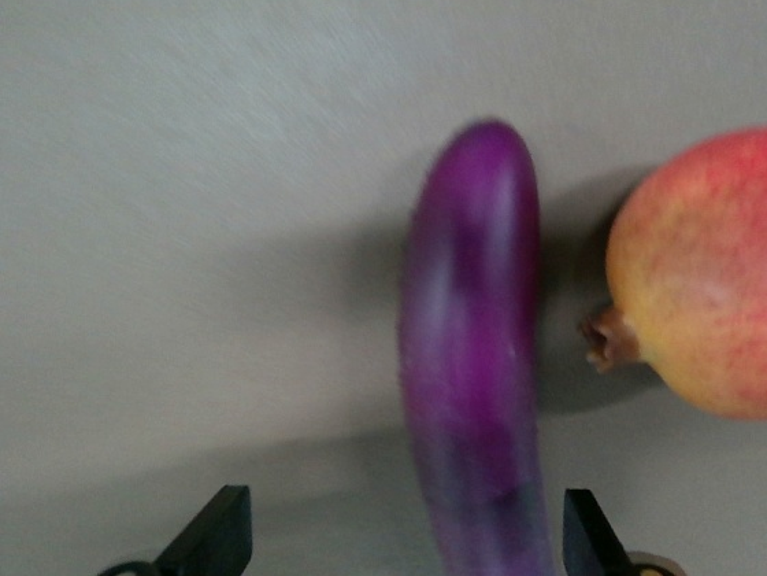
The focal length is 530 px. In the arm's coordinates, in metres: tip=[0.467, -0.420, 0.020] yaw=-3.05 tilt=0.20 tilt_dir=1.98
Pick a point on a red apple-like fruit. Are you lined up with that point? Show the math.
Red apple-like fruit: at (741, 258)
Going straight down, the gripper lands at: (409, 449)
Gap right in the picture ≈ 0.079 m
Gap up in the picture ≈ 0.078 m
Picture right, in the arm's axes = (cos(yaw), sin(yaw)) = (cos(-3.05), sin(-3.05)) = (-0.996, -0.091)
Picture up, in the arm's axes = (-sin(yaw), cos(yaw)) = (0.091, -0.996)
Move = gap right × picture right + gap up × picture up = 0.079 × (-0.996, -0.091) + 0.078 × (0.091, -0.996) = (-0.072, -0.085) m
New position = tip + move = (0.467, -0.420) + (-0.072, -0.085) = (0.395, -0.505) m
Length of the move = √((-0.072)² + (-0.085)²) = 0.111 m
Lined up (within 0.02 m)? 0.111 ≥ 0.02, so no
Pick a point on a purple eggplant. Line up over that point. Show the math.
Purple eggplant: at (470, 277)
Going straight down, the gripper lands at: (409, 449)
Gap right in the picture ≈ 0.019 m
Gap up in the picture ≈ 0.071 m
Picture right, in the arm's axes = (cos(yaw), sin(yaw)) = (cos(-3.05), sin(-3.05)) = (-0.996, -0.091)
Picture up, in the arm's axes = (-sin(yaw), cos(yaw)) = (0.091, -0.996)
Move = gap right × picture right + gap up × picture up = 0.019 × (-0.996, -0.091) + 0.071 × (0.091, -0.996) = (-0.012, -0.072) m
New position = tip + move = (0.467, -0.420) + (-0.012, -0.072) = (0.455, -0.492) m
Length of the move = √((-0.012)² + (-0.072)²) = 0.073 m
Lined up before moving (within 0.02 m)? 0.073 ≥ 0.02, so no
